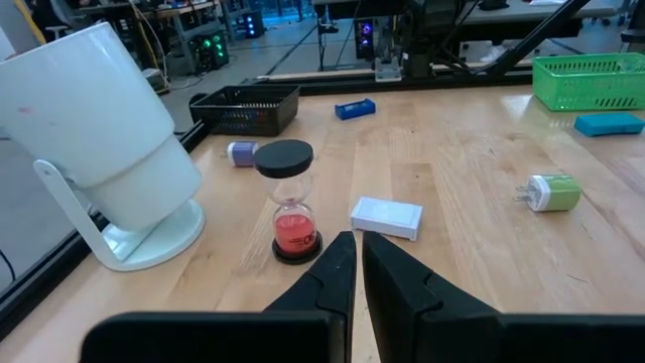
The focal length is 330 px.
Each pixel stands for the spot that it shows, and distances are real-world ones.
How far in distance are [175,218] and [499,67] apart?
1.961ft

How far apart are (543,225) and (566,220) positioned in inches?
0.91

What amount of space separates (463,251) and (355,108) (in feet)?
1.067

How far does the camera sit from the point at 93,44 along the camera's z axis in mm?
222

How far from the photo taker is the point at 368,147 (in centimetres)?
45.0

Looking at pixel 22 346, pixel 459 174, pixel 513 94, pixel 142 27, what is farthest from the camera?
pixel 142 27

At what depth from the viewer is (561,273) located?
246mm

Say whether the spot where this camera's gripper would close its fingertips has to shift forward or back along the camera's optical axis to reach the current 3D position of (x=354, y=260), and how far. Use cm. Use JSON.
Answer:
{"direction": "back", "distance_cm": 2.7}

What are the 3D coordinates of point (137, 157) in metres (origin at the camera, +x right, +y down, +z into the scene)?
(-0.146, -0.021, 0.253)

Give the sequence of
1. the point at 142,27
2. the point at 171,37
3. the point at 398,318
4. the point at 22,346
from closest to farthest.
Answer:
the point at 398,318 → the point at 22,346 → the point at 142,27 → the point at 171,37

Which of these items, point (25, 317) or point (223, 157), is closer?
point (25, 317)

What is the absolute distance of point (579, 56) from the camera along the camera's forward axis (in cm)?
52.7

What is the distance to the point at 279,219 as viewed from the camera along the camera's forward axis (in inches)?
10.90

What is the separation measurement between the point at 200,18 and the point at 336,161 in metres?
4.427

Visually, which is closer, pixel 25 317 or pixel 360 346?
pixel 360 346

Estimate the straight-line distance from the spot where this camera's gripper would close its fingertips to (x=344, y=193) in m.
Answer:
0.257

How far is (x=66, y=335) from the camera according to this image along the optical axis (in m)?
0.244

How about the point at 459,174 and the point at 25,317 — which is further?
the point at 459,174

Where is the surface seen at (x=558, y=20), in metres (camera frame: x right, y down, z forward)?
(0.389, -0.273, 0.538)

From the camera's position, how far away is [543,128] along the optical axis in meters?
0.445

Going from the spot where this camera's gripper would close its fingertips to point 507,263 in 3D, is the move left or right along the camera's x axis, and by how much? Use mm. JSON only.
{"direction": "right", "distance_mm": 136}

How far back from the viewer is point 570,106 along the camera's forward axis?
0.476 m

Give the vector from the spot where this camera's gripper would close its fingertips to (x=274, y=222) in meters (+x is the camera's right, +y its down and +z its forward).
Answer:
(-0.053, 0.013, 0.172)

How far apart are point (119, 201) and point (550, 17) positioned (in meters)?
0.682

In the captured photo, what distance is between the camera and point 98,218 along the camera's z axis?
34.0cm

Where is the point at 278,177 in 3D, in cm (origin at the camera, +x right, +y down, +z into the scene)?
(-3.4, -0.5, 23.7)

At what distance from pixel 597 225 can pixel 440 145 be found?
0.634ft
